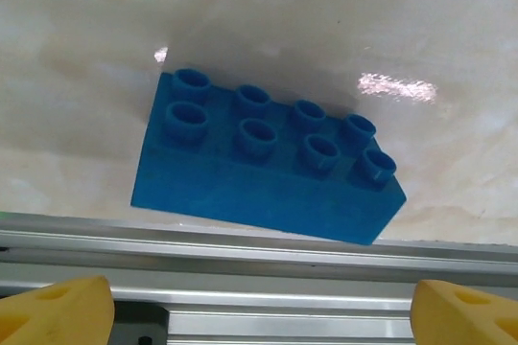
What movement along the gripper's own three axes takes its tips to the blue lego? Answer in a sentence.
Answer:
The gripper-frame move from the fingertips to the blue lego is 0 cm left, 3 cm up and 1 cm forward.
